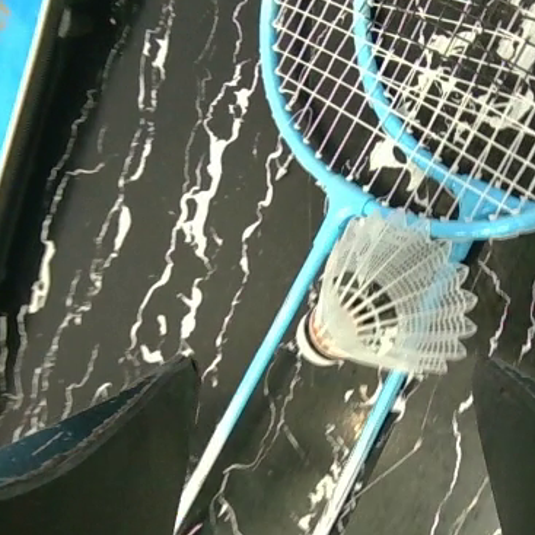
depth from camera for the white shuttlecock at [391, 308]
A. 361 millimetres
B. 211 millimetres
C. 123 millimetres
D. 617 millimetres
B.
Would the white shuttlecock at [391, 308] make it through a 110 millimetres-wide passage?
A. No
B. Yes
B.
